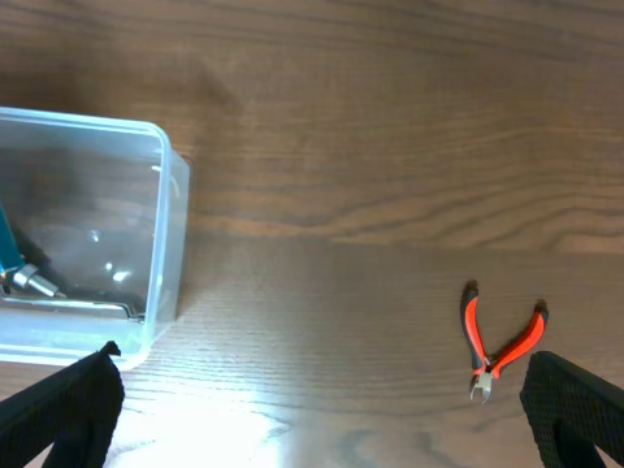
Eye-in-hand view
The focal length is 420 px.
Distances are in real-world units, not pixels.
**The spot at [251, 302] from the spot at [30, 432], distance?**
About 0.347 meters.

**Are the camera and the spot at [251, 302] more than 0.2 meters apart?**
yes

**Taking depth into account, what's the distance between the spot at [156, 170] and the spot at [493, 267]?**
roughly 0.344 meters

